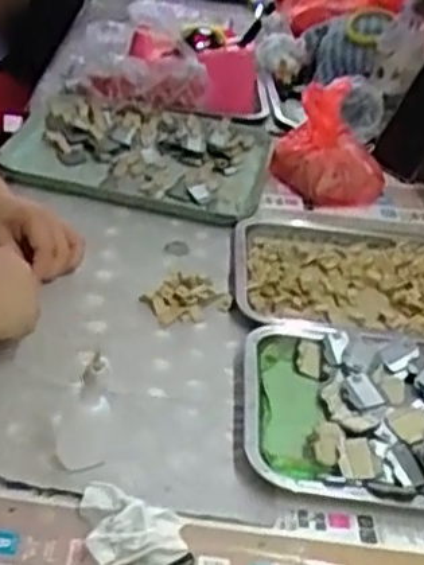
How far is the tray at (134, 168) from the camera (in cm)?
115.4
